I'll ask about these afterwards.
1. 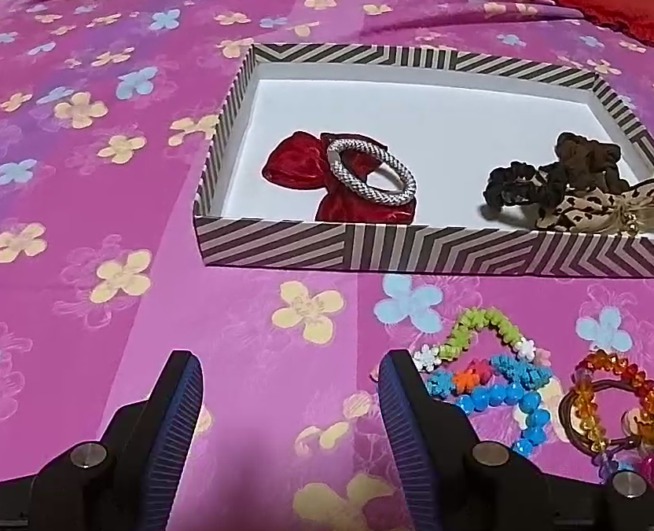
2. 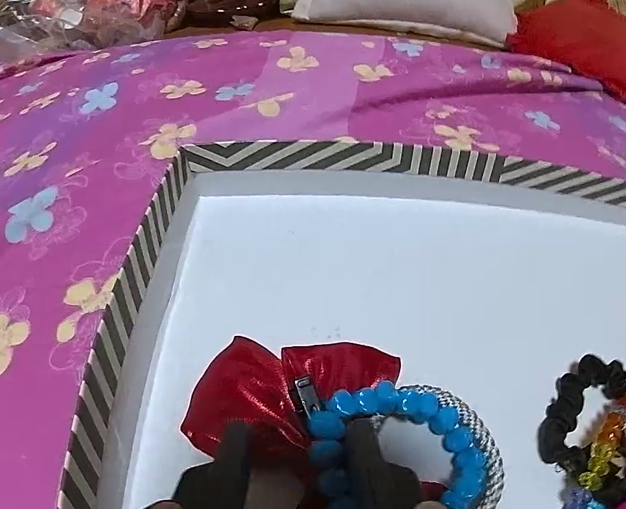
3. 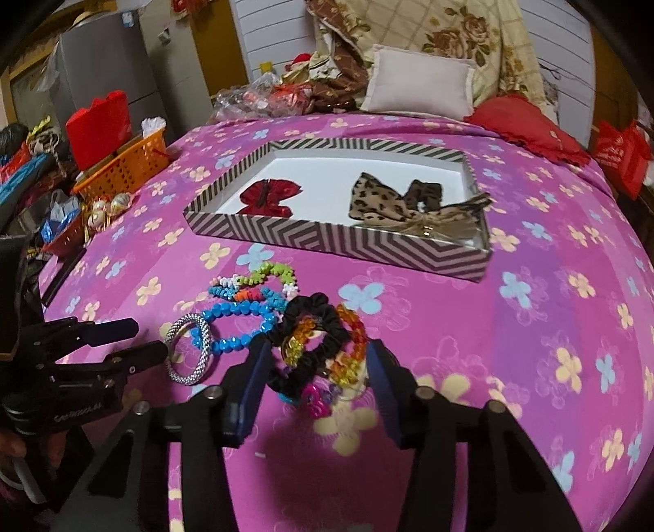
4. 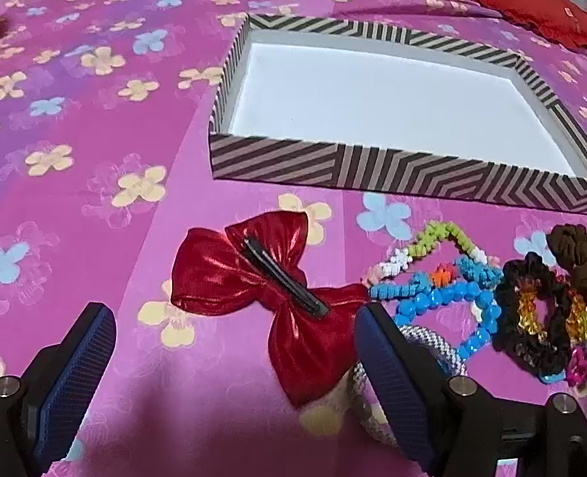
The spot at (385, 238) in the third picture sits 0.183 m from the camera.
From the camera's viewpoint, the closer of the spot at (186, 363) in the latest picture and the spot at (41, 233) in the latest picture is the spot at (186, 363) in the latest picture.
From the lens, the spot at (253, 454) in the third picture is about 0.122 m away.
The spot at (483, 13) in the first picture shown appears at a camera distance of 0.524 m.
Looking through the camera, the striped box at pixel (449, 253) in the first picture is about 0.242 m away.
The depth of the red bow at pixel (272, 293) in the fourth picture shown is 0.181 m.
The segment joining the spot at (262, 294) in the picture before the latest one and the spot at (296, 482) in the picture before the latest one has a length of 0.141 m.
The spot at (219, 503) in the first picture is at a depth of 0.175 m.
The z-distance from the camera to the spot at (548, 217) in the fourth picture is 0.249 m.
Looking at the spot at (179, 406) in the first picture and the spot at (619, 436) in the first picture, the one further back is the spot at (619, 436) in the first picture.
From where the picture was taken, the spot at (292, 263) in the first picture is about 0.253 m away.
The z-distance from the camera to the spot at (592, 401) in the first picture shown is 0.207 m.
